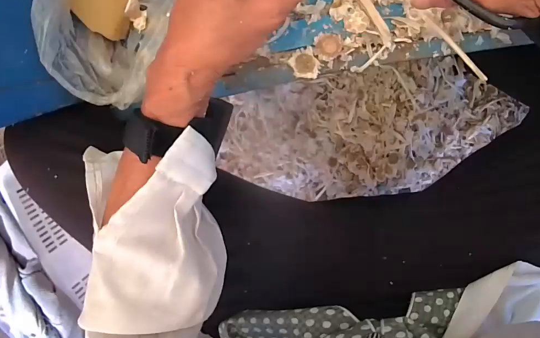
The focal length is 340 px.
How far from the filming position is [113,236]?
0.20 metres

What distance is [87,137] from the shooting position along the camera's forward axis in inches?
10.98

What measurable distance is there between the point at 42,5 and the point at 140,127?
6.44 inches

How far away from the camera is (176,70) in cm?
18.9

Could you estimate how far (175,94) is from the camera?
19.0 centimetres

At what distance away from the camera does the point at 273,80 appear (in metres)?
0.31

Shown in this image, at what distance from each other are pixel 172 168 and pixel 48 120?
17.2 centimetres

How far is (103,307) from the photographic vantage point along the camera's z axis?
198 millimetres

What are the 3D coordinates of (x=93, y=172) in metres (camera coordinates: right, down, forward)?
(-0.131, 0.007, 0.228)

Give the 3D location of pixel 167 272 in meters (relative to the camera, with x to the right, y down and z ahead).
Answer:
(-0.065, 0.068, 0.203)

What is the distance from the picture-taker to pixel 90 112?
0.929 feet

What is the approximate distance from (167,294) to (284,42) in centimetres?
23.5

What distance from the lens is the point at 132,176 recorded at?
204 millimetres

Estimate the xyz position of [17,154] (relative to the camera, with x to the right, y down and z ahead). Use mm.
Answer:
(-254, -4, 272)

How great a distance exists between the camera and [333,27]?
283 millimetres
